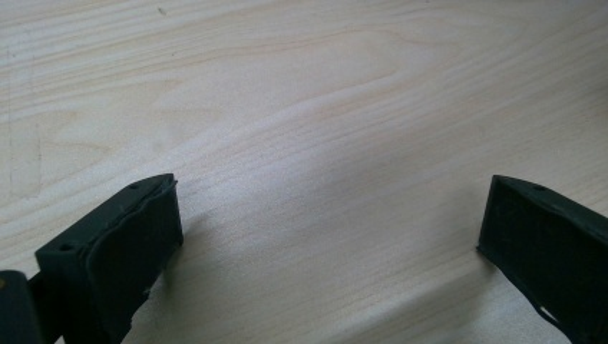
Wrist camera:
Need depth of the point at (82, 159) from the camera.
4.4 in

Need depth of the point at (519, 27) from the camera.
5.6 in

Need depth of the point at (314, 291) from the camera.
3.7 in

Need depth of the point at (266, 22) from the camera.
5.6 in

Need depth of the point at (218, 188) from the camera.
4.3 in

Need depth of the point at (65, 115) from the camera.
4.8 in

